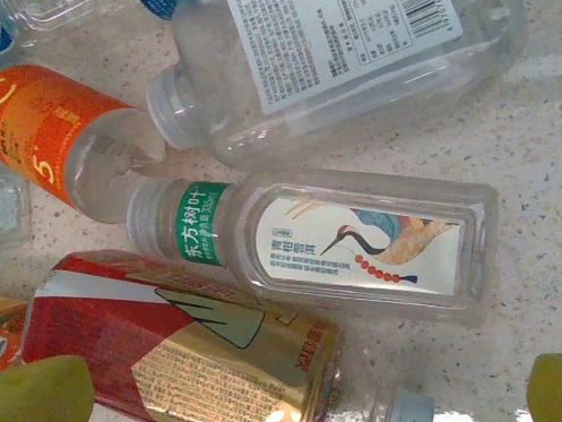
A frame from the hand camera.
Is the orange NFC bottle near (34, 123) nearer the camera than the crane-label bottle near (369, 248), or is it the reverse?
the crane-label bottle
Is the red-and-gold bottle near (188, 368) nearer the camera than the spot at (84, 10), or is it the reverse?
the red-and-gold bottle near (188, 368)
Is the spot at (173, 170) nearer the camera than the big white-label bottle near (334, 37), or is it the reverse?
the big white-label bottle near (334, 37)
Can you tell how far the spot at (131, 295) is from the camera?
about 20 cm
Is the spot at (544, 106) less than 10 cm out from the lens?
no
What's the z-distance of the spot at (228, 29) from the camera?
about 19 cm
